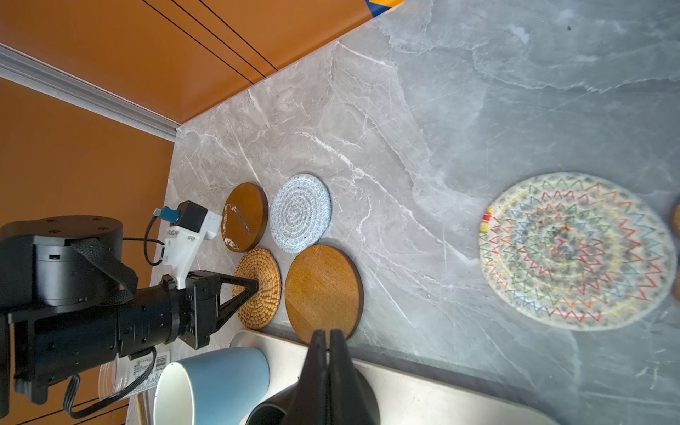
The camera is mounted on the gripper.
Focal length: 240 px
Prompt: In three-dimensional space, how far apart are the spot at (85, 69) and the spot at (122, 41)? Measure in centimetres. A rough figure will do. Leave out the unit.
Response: 16

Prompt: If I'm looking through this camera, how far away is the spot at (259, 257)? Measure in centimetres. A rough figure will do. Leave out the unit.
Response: 36

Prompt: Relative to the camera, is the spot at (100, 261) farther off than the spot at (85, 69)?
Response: Nope

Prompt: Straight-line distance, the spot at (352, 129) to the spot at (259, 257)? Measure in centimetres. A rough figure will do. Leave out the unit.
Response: 22

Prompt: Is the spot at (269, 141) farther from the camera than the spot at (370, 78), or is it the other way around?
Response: spot at (269, 141)

